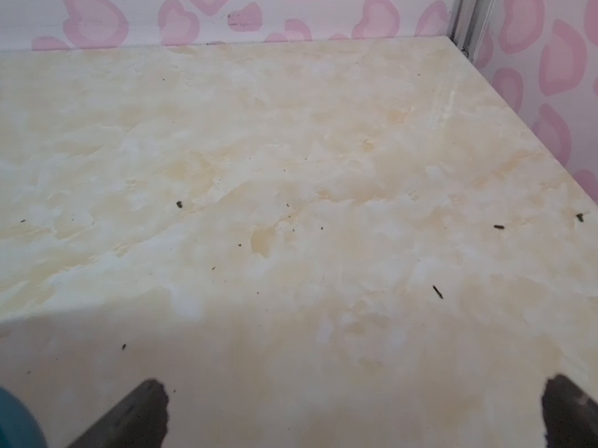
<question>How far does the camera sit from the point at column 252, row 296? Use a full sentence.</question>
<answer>The camera depth at the point at column 252, row 296 is 21.5 cm.</answer>
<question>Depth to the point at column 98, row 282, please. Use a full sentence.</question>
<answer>In camera coordinates, the point at column 98, row 282 has a depth of 22.3 cm.</answer>
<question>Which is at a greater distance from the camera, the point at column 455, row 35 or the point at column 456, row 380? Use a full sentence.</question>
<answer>Of the point at column 455, row 35 and the point at column 456, row 380, the more remote from the camera is the point at column 455, row 35.</answer>
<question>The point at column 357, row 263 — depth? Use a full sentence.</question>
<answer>The estimated depth of the point at column 357, row 263 from the camera is 22.6 cm.</answer>
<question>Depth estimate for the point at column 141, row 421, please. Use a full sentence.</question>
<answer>The range from the camera to the point at column 141, row 421 is 9.5 cm.</answer>
